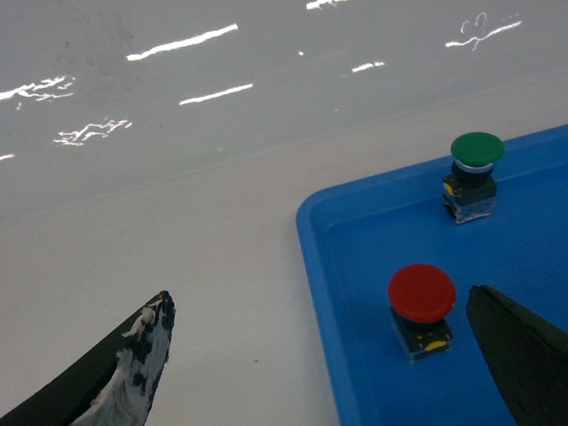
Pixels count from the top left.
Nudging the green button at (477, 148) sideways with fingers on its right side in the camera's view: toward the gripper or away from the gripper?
toward the gripper
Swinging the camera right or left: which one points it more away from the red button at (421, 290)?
left
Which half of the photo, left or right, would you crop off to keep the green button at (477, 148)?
left
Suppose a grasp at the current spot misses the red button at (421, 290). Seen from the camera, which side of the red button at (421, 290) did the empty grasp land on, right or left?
left
